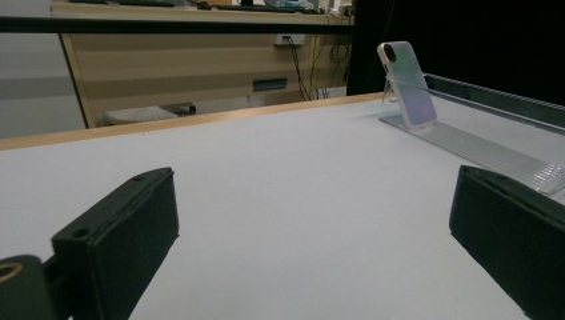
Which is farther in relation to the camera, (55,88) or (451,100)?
(55,88)

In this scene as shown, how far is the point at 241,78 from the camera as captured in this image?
151.9 cm

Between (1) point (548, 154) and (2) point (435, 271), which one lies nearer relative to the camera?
(2) point (435, 271)

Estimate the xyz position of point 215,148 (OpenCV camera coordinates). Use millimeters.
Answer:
(-86, -14, 369)

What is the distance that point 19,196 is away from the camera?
0.261 metres

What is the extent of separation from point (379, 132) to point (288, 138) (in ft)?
0.472

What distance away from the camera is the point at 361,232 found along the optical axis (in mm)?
244

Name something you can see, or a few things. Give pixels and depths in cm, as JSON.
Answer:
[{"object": "tray", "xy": [480, 143], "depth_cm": 41.6}, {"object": "phone case", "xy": [407, 83], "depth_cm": 45.0}]

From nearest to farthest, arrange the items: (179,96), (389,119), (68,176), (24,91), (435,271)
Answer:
(435,271) → (68,176) → (389,119) → (24,91) → (179,96)

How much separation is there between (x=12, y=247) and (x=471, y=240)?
285mm

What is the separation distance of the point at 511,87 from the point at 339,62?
3.255ft

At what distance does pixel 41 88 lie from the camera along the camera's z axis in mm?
1112

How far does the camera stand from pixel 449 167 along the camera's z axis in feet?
1.163

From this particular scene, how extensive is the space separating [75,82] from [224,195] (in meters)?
1.235

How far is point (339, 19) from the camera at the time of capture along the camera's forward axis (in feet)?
5.055

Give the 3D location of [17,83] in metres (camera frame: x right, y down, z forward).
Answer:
(-0.985, -0.285, 1.069)

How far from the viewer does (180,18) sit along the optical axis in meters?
1.192

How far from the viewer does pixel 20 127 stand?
44.74 inches
